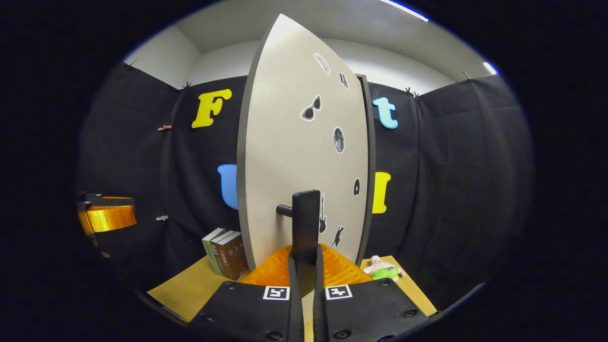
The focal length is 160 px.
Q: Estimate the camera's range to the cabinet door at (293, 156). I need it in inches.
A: ~6.0 in.
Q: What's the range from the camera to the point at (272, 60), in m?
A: ~0.126 m.
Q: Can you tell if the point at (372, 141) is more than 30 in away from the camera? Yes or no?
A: No.
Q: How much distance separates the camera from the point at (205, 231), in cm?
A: ~72.7 cm.
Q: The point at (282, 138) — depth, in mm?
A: ~141 mm.
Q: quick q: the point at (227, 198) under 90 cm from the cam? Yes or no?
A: Yes.
